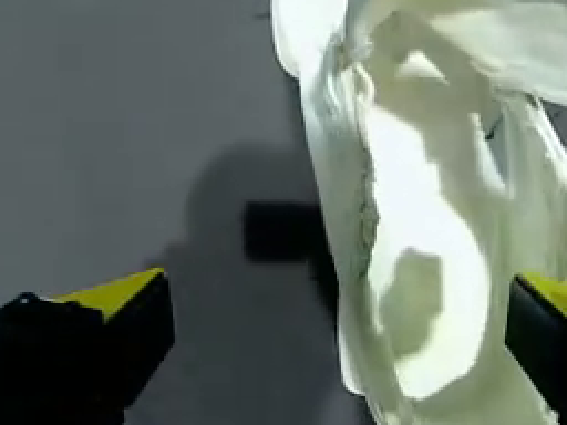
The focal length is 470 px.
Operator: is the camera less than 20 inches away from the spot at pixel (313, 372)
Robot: yes
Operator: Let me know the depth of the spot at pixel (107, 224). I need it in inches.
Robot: 9.8 inches
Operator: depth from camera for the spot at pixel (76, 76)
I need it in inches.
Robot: 9.6 inches
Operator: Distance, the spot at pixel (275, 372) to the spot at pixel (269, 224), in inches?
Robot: 3.2 inches
